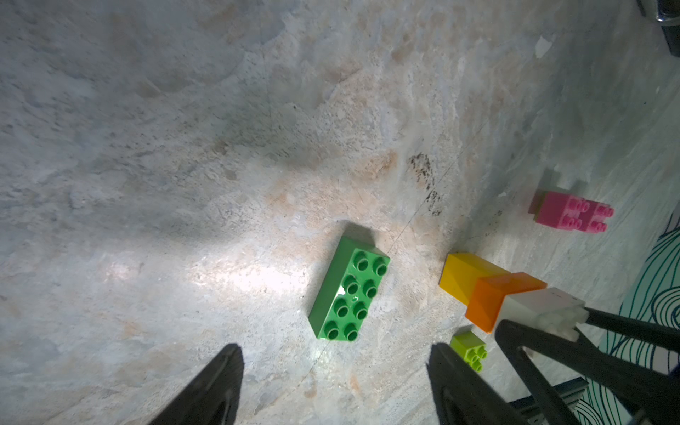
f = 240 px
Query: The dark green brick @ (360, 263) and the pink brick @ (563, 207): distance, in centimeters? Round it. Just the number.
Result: 22
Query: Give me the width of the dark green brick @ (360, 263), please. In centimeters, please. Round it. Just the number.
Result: 4
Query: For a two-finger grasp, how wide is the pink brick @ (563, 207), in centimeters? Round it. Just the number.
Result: 4
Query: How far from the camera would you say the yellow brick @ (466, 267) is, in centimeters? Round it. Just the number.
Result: 20
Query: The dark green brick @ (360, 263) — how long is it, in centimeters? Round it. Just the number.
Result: 7
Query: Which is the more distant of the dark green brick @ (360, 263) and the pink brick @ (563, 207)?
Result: pink brick
